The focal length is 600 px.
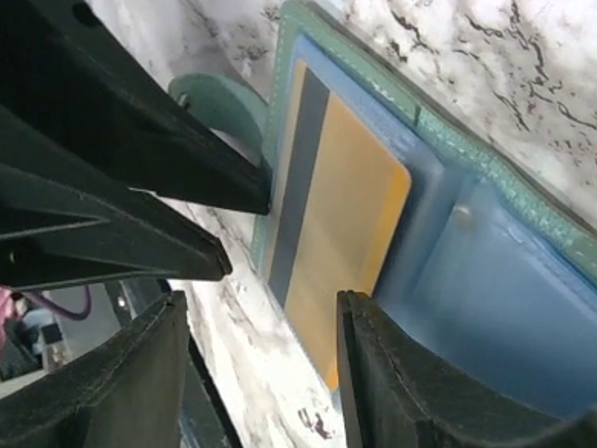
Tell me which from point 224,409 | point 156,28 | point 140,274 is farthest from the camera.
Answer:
point 224,409

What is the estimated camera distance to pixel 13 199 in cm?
18.1

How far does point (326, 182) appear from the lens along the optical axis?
160 millimetres

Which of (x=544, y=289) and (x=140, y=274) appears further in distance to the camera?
(x=140, y=274)

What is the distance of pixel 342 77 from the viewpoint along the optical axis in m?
0.147

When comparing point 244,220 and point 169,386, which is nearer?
point 169,386

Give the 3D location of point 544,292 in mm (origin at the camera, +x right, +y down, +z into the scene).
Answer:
(46, 13, 114)

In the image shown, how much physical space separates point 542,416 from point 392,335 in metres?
0.041

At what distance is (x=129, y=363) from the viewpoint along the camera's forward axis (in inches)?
3.82

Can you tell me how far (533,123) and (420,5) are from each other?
0.124ft

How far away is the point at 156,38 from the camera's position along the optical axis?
0.888 ft

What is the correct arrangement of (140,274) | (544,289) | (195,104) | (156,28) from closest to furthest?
1. (544,289)
2. (140,274)
3. (195,104)
4. (156,28)

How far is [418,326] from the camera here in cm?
14.7

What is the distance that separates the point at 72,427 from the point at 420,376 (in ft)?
0.161

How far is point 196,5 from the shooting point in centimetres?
22.7

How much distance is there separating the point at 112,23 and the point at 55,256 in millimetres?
173

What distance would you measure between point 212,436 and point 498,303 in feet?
0.886

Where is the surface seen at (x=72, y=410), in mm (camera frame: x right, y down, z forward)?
(-29, 24, 77)

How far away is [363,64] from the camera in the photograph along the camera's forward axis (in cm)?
14.5

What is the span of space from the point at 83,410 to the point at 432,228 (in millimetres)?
84

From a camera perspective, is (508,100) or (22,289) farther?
(22,289)

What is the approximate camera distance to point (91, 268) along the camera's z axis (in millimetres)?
193

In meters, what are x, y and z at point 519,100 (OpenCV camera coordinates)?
(0.042, -0.024, 0.115)
